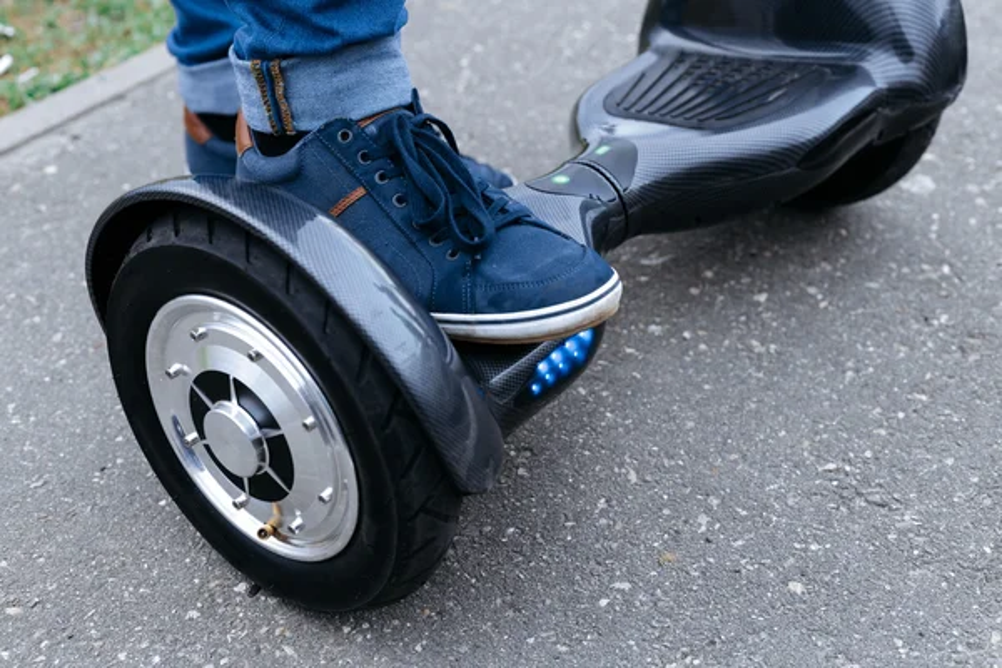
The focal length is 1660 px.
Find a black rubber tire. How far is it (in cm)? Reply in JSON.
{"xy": [341, 374], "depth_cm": 96.9}
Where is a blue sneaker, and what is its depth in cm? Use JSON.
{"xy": [441, 227], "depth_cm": 105.5}
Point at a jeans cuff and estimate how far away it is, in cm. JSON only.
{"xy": [323, 87], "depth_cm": 106.5}
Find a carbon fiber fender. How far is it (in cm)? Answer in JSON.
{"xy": [346, 291], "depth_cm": 96.6}
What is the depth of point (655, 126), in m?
1.311
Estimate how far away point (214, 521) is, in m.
1.107
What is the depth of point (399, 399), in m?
0.973
